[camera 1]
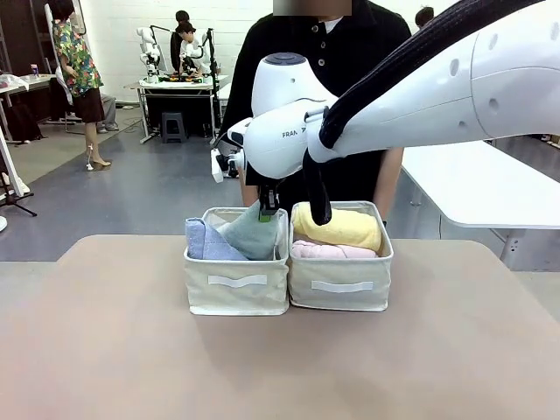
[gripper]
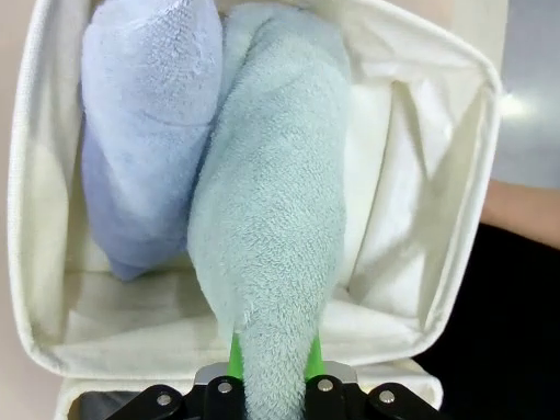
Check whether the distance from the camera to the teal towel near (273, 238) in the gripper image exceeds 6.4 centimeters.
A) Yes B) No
A)
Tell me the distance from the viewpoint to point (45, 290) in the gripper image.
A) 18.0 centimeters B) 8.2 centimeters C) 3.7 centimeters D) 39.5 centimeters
A)
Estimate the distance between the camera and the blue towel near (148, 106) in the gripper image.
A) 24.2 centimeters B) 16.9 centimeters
B)
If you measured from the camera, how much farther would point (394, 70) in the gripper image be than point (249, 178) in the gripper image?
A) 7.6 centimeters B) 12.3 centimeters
B)
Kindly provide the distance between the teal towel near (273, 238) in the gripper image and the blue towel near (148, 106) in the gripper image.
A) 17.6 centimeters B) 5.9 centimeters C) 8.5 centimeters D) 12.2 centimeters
C)
